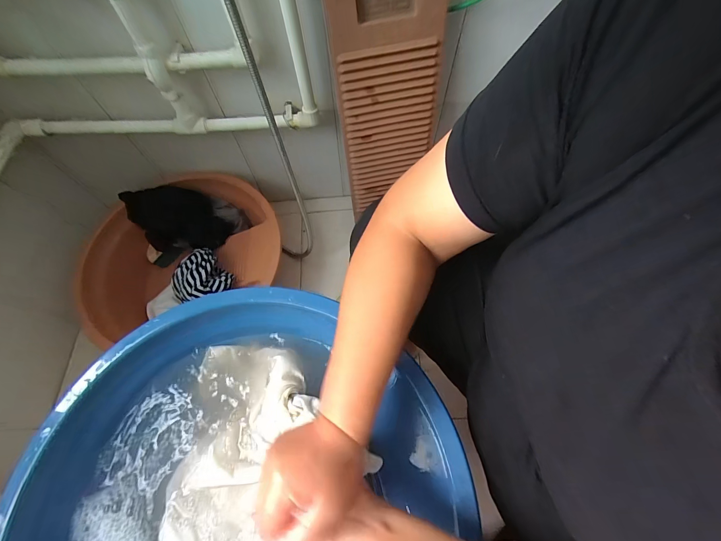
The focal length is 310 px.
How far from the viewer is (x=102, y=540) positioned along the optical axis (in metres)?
0.36

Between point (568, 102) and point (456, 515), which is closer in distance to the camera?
point (568, 102)

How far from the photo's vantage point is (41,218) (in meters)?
0.76

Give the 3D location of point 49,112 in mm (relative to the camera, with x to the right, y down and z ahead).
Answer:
(-707, -359, 703)

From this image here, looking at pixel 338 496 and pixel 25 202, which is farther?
pixel 25 202

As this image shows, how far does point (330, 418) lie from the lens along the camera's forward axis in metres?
0.28

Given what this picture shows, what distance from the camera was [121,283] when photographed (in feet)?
2.76

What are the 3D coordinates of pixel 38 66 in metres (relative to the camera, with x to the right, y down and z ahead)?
(-0.572, -0.362, 0.551)

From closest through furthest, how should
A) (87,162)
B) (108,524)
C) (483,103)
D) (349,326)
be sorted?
(483,103)
(349,326)
(108,524)
(87,162)

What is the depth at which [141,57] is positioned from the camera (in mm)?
537

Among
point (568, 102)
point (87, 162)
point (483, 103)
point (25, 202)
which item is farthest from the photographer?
point (87, 162)

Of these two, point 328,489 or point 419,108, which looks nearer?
point 328,489

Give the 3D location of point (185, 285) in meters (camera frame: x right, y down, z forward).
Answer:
(-0.406, 0.034, 0.718)

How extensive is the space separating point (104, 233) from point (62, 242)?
11.8 centimetres

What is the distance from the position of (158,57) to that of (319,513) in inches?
27.92

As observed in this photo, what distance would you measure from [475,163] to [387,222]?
0.302ft

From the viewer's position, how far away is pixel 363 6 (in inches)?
18.56

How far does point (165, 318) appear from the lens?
407 millimetres

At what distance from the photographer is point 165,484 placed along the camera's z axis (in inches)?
15.02

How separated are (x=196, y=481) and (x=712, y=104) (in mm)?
548

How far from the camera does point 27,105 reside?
682 mm

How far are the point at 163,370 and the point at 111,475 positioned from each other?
0.13 metres

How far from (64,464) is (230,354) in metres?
0.21
